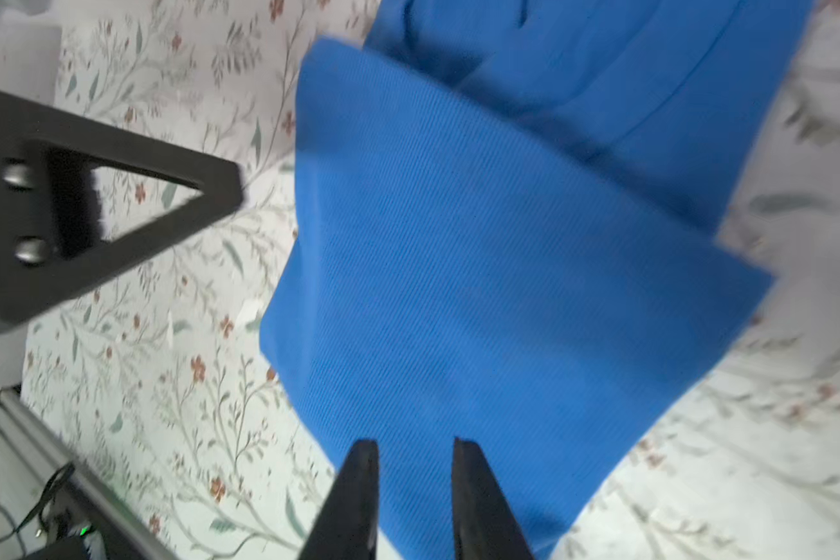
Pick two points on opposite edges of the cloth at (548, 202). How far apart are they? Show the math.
Real size ≈ 17.7 cm
Endpoints: (297, 144), (712, 241)
Apparent size = sqrt((712 - 297)^2 + (241 - 144)^2) = 426 px
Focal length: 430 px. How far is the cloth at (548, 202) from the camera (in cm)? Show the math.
Depth = focal length * real size / apparent size = 430 * 17.7 / 426 = 17.9 cm
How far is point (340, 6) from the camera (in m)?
0.262
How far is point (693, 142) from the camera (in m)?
0.155
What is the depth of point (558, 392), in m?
0.161
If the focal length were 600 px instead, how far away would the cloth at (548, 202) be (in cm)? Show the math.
Depth = focal length * real size / apparent size = 600 * 17.7 / 426 = 24.9 cm
